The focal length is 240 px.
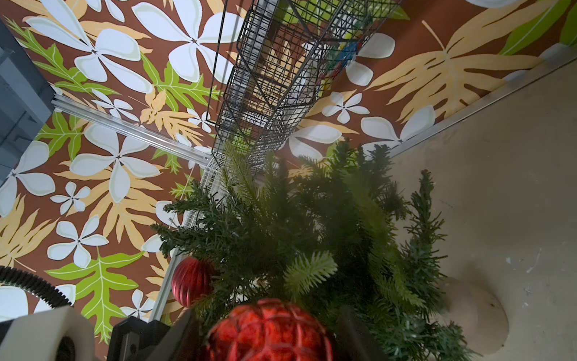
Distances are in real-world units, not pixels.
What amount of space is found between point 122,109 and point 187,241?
717 millimetres

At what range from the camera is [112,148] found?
78.2cm

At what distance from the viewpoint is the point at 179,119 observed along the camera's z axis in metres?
0.721

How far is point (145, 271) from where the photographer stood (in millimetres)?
720

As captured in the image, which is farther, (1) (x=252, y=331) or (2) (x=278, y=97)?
(2) (x=278, y=97)

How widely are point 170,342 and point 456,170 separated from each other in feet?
1.613

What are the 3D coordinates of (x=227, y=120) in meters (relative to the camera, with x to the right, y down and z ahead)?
(-0.158, -0.142, 0.612)

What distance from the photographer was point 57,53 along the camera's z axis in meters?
0.559

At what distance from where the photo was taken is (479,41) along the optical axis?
1.288 ft

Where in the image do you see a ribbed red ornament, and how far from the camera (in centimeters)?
(191, 281), 26.3 centimeters

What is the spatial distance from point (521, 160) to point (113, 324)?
0.957 m

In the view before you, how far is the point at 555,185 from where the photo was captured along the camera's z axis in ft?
1.054

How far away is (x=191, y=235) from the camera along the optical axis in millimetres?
231

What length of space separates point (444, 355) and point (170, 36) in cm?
58.5

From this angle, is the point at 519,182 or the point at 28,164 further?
the point at 28,164

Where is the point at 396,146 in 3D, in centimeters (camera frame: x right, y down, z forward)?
(26.1, -7.8, 63.6)

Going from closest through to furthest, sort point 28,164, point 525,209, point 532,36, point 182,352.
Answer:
1. point 182,352
2. point 525,209
3. point 532,36
4. point 28,164

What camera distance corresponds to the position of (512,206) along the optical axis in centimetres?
35.1
